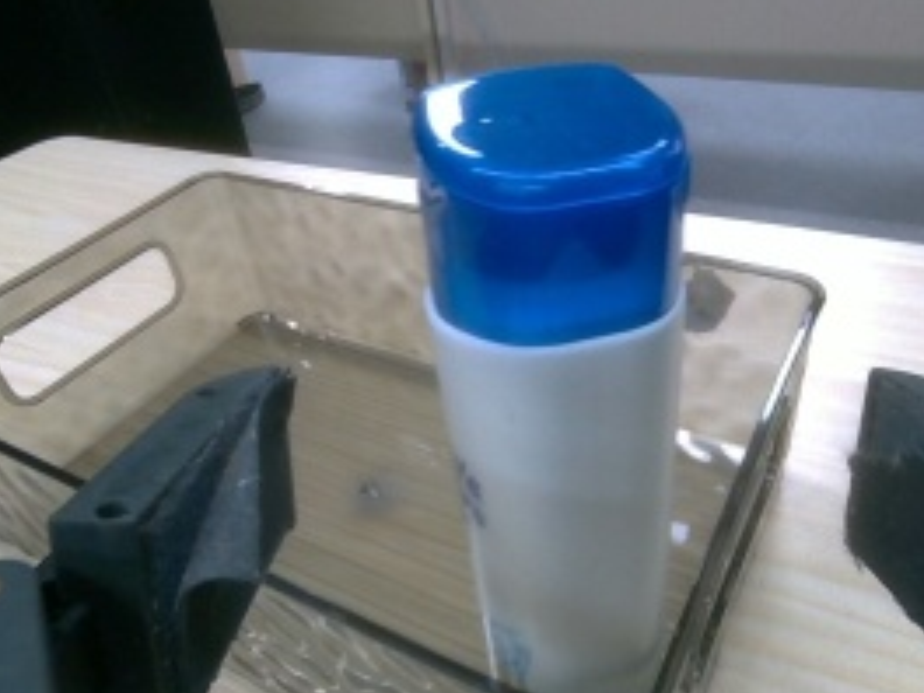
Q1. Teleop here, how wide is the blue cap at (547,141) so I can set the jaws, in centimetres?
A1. 3.1 cm, roughly.

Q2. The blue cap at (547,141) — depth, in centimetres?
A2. Depth: 8.7 cm.

